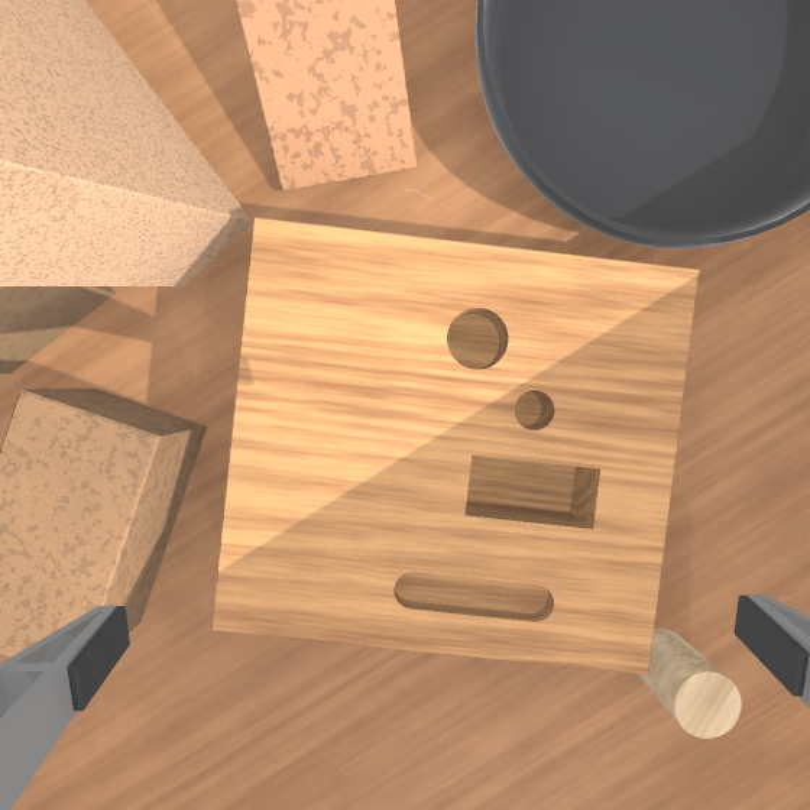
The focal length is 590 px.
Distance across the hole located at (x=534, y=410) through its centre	0.5 inches
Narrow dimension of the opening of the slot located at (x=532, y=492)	0.8 inches
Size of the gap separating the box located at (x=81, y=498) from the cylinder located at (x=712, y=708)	7.4 inches
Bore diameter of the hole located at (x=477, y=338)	0.8 inches
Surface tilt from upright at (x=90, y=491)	90 degrees
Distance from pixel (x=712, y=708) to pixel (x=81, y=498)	8.5 inches
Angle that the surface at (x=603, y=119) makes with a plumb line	90 degrees
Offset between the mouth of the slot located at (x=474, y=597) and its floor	0.3 inches
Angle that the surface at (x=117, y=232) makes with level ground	90 degrees
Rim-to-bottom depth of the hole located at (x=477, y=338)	0.7 inches
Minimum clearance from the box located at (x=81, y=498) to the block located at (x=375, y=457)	0.7 inches
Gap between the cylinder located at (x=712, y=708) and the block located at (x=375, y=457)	0.4 inches
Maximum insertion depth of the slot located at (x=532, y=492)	1.0 inches
